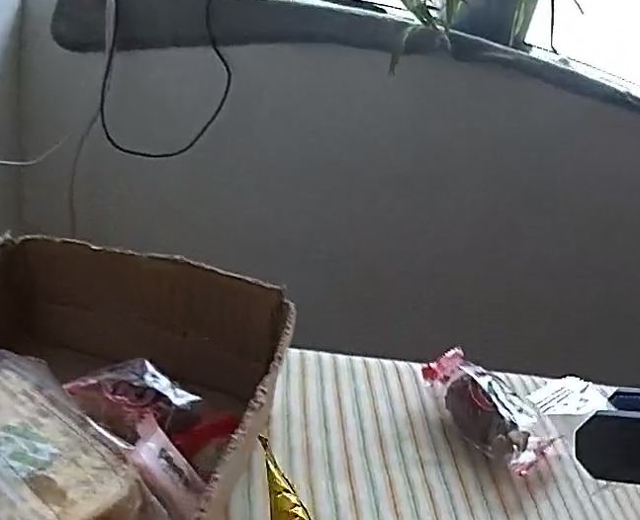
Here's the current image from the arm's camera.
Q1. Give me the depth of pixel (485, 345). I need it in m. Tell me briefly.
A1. The depth of pixel (485, 345) is 0.829 m.

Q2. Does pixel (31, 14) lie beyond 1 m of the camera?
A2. no

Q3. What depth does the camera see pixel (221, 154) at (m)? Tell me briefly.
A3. Along the camera's viewing axis, pixel (221, 154) is 0.694 m out.

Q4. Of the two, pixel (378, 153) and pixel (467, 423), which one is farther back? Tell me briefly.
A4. In this photo, of pixel (378, 153) and pixel (467, 423), the more distant one is pixel (378, 153).

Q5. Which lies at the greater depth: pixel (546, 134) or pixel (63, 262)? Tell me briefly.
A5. For pixel (546, 134) versus pixel (63, 262), the deeper object is pixel (546, 134).

